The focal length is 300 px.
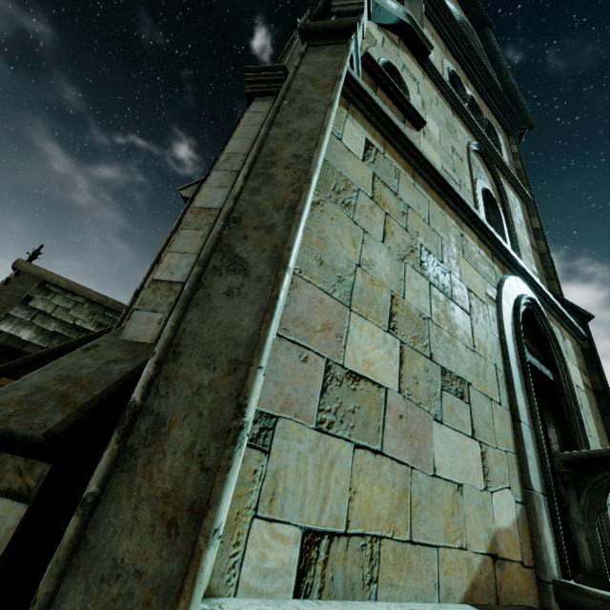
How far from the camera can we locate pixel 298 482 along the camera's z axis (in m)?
1.63

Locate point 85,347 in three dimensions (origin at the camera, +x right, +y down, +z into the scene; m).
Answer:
(-2.37, 0.46, 3.29)

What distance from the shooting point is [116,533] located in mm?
1167

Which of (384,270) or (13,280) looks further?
(13,280)

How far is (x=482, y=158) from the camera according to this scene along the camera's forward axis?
7883 millimetres

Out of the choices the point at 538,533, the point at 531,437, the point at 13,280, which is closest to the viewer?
the point at 538,533

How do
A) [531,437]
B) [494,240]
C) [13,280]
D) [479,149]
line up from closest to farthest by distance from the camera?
1. [531,437]
2. [494,240]
3. [479,149]
4. [13,280]

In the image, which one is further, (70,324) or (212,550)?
(70,324)

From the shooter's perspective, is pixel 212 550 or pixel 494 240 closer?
pixel 212 550

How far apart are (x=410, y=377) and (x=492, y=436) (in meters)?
1.34

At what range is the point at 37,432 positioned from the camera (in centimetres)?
214

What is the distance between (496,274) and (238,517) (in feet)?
15.9

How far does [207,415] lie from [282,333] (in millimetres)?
673

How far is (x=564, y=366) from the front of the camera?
5090 millimetres

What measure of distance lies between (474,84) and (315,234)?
11.5 meters

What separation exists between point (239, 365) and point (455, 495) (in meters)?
2.13

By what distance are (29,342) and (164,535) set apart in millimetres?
11543

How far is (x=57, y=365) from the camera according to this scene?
2.94 meters

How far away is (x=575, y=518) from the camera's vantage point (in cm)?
302

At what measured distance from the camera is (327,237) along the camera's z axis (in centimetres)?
245

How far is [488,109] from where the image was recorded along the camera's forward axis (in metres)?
10.4

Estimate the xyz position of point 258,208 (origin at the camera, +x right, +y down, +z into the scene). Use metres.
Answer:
(-0.32, -0.67, 2.11)

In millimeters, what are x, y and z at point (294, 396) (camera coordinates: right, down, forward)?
(-59, 540, 1789)
